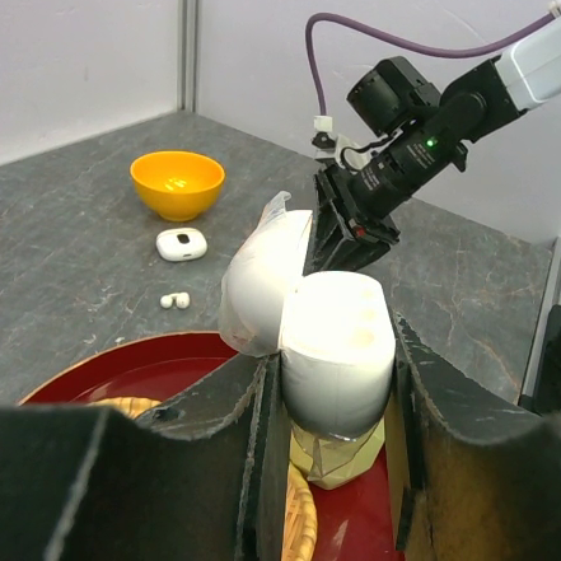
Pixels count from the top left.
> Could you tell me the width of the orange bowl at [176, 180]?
about 10.0 cm
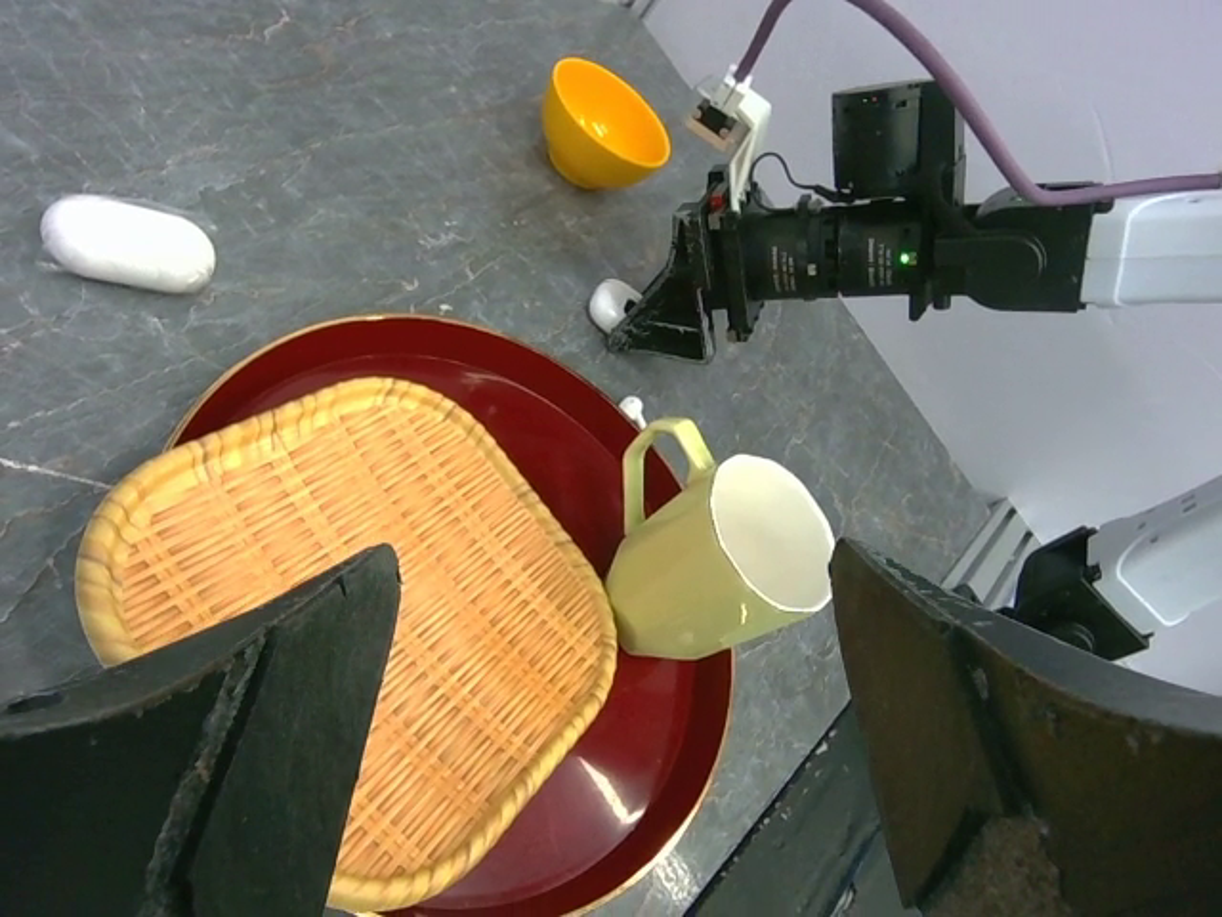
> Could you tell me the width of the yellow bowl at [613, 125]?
about 9.5 cm
